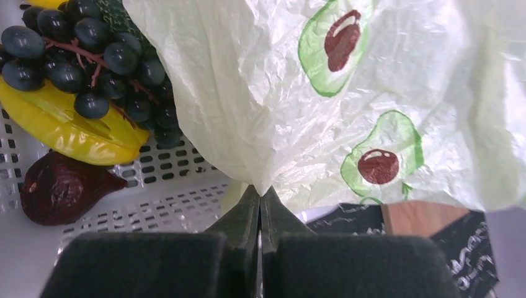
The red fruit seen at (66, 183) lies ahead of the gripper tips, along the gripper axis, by 1.8 cm.
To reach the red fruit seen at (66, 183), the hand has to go left.
